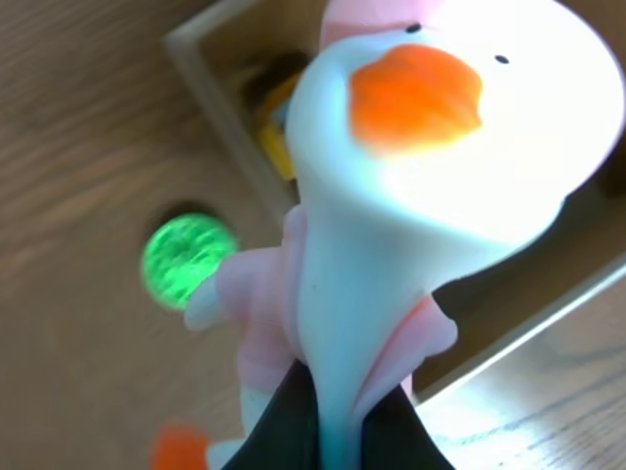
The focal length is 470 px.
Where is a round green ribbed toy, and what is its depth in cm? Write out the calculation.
Location: (193, 243)
Endpoints: (149, 291), (216, 219)
Size in pixels = sqrt((216 - 149)**2 + (291 - 219)**2) = 98 px
True size ~ 5.6 cm
Distance from the camera = focal length * true size / size in pixels = 470 * 5.6 / 98 = 26.9 cm
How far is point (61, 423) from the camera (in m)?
0.284
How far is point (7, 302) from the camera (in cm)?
28.7
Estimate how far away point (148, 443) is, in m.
0.284
